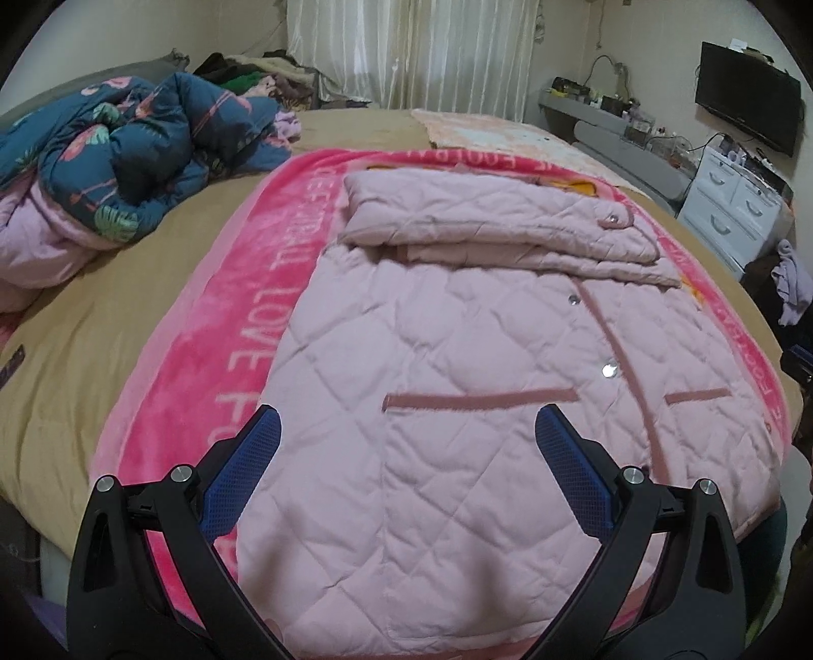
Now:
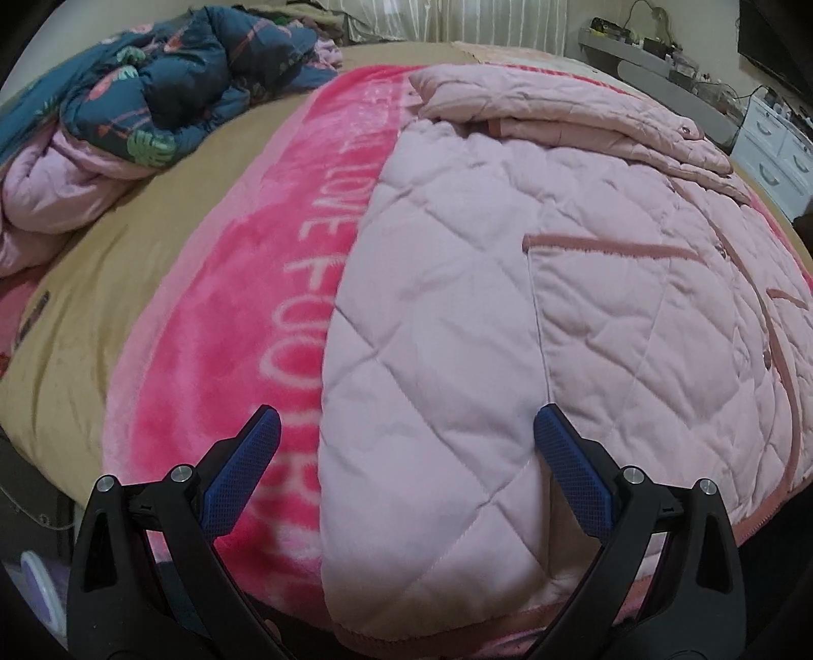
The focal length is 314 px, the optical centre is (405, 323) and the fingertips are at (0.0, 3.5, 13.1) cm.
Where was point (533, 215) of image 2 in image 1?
[405, 367]
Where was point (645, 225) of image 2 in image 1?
[510, 370]
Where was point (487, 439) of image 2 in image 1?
[332, 549]
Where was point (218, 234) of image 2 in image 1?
[169, 346]
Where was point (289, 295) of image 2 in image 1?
[219, 424]
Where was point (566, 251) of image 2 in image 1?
[417, 411]
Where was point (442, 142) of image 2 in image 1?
[349, 278]
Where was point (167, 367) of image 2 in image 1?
[135, 462]
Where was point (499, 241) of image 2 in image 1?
[362, 403]
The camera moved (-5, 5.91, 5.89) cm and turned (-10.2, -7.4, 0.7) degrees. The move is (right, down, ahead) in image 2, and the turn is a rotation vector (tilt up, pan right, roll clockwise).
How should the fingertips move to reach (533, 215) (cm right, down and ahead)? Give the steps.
Match in image 1: (405, 367)
Lens distortion: too large to triangulate
Estimated depth ~ 16.9 cm
Right of the camera ~ 7.7 cm
Down from the camera ~ -6.5 cm
Offset = (right, down, depth) - fingertips = (7.7, -6.5, 16.9) - (0.0, 3.5, 13.1) = (7.7, -10.0, 3.8) cm
Would the fingertips close on that exact spot? no
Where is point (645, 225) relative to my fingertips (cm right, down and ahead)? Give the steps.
Match in image 1: (510, 370)
Lens distortion: too large to triangulate
Estimated depth ~ 16.1 cm
Right of the camera ~ 16.4 cm
Down from the camera ~ -6.7 cm
Offset = (right, down, depth) - fingertips = (16.4, -6.7, 16.1) - (0.0, 3.5, 13.1) = (16.4, -10.2, 3.0) cm
Would the fingertips close on that exact spot? no
